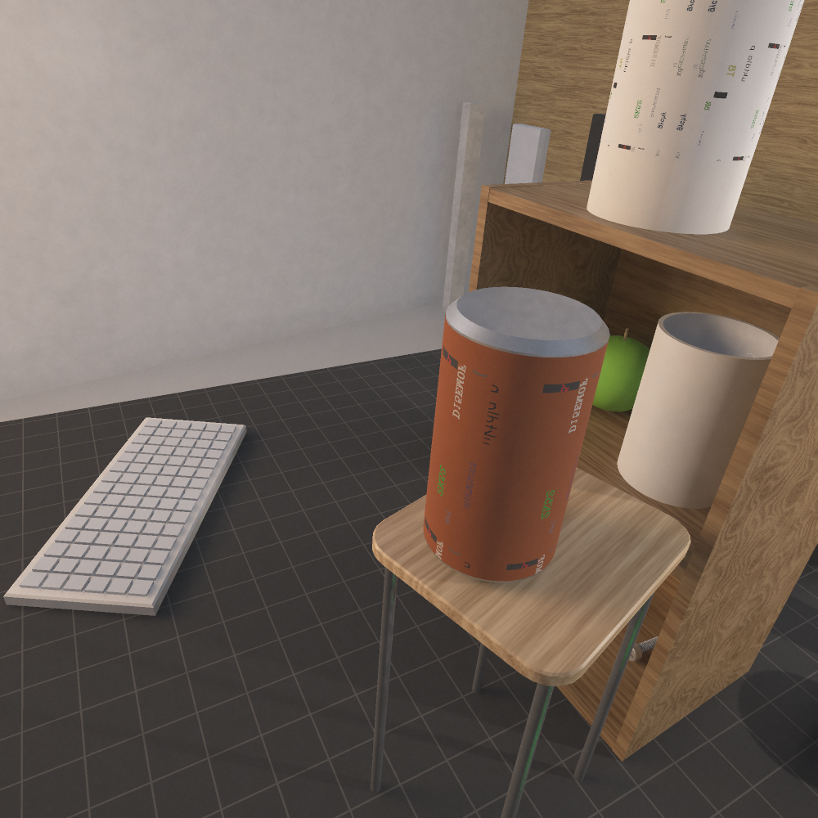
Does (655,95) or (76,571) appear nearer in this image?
(655,95)

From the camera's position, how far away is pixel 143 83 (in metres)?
2.41

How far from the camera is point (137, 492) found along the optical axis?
0.65 metres

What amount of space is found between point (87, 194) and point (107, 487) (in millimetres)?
2259

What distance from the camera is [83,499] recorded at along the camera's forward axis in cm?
63.8

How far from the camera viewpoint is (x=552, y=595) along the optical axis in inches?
10.90

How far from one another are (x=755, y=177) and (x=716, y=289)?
109.90 inches

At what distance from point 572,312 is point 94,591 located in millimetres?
488

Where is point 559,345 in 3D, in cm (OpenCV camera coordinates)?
(5.5, -2.3, 22.0)

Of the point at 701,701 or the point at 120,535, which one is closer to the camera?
the point at 701,701

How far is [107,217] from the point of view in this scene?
8.327 feet

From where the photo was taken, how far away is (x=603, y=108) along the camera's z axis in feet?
10.57

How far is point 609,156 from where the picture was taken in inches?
14.36

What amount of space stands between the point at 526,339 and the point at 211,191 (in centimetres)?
287.1

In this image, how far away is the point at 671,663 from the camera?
0.40 metres

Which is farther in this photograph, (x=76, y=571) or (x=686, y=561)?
(x=76, y=571)

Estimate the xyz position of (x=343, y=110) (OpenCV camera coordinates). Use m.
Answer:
(-0.320, -1.470, 2.988)
